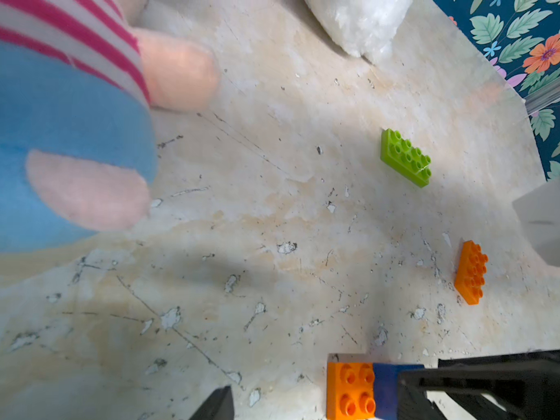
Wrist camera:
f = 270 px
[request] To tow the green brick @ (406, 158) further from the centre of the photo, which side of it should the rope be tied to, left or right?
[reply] Right
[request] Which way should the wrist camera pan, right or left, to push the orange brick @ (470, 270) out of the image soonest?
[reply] Left
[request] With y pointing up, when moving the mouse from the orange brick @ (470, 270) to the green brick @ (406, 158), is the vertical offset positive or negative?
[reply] Positive
